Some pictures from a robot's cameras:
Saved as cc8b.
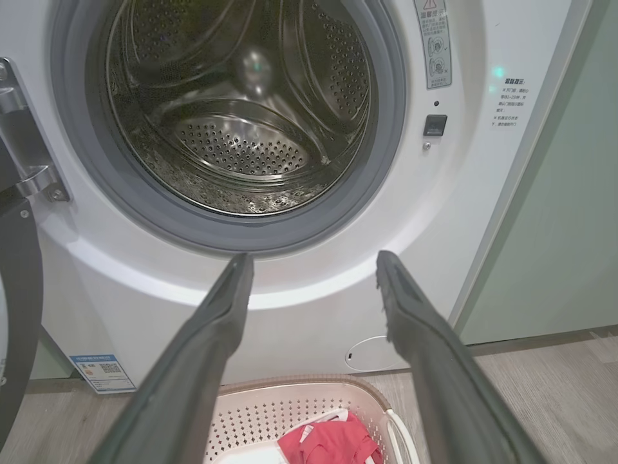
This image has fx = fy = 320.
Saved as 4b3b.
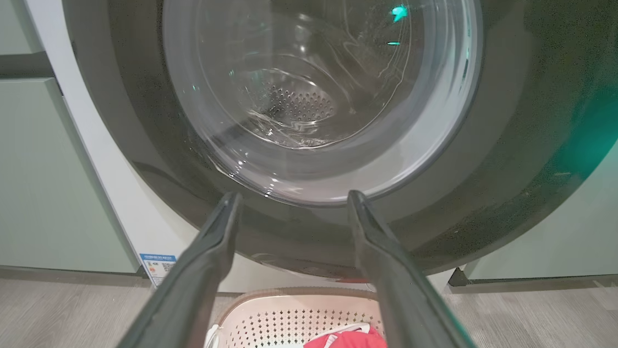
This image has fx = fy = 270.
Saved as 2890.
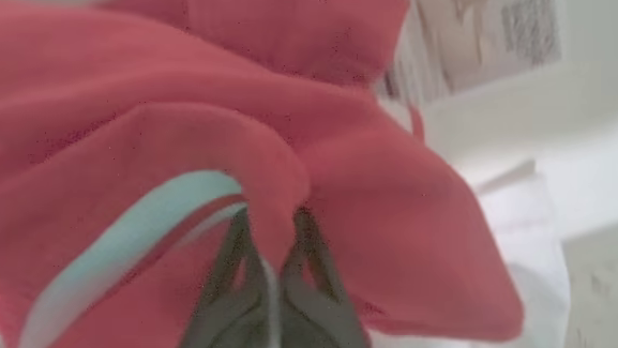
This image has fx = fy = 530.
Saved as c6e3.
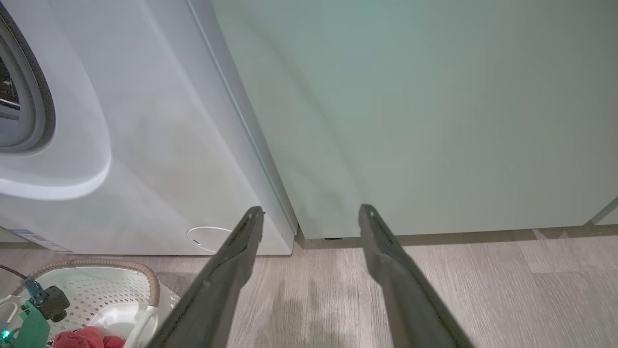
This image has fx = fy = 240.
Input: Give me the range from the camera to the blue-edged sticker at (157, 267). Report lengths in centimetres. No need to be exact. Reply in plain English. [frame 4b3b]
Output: The picture puts the blue-edged sticker at (157, 267) at a depth of 52 centimeters.
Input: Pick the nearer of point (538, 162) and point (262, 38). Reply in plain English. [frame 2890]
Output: Comparing point (538, 162) with point (262, 38), the nearer to the camera is point (262, 38).
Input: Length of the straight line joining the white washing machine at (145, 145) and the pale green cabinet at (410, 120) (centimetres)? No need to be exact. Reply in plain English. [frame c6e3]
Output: Taking depth into account, the white washing machine at (145, 145) and the pale green cabinet at (410, 120) are 26 centimeters apart.
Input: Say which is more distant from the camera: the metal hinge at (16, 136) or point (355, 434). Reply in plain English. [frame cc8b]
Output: Between the metal hinge at (16, 136) and point (355, 434), the more distant from the lens is point (355, 434).
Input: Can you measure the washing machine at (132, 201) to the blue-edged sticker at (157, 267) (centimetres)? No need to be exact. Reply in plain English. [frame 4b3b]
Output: Between the washing machine at (132, 201) and the blue-edged sticker at (157, 267), the distance is 17 centimeters.
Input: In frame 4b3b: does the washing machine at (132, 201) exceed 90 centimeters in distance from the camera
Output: no
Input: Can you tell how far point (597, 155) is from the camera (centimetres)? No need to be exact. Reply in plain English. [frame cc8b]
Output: The distance from the camera to point (597, 155) comes out to 36 centimeters.
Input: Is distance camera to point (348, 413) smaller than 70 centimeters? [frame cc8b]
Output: yes
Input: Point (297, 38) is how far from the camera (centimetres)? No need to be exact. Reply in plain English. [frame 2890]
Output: As far as I can tell, point (297, 38) is 14 centimeters from the camera.
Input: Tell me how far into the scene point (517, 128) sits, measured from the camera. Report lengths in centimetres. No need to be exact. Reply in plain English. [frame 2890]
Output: The picture puts point (517, 128) at a depth of 18 centimeters.
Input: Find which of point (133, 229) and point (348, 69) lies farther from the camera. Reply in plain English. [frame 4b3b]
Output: Given point (133, 229) and point (348, 69), the farther one from the lens is point (133, 229).
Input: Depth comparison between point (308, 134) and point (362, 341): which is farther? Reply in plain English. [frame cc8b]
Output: Measured from the camera, the farther of point (308, 134) and point (362, 341) is point (308, 134).
